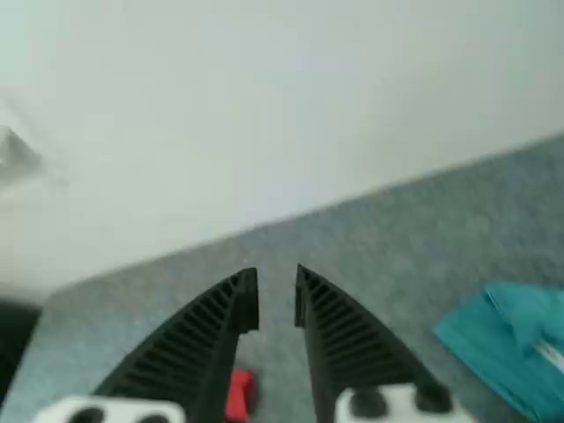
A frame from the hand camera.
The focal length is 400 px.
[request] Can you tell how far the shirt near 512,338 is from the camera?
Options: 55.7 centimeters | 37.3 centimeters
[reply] 37.3 centimeters
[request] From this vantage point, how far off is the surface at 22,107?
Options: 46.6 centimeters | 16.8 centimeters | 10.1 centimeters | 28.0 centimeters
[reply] 46.6 centimeters
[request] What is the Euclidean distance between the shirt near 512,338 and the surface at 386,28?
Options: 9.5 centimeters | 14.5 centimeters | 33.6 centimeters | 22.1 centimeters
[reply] 33.6 centimeters
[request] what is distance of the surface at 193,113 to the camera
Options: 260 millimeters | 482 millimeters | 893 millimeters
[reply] 482 millimeters
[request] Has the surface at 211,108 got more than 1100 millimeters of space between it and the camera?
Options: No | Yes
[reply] No
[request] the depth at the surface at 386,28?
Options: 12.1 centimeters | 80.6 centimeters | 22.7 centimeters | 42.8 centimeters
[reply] 42.8 centimeters
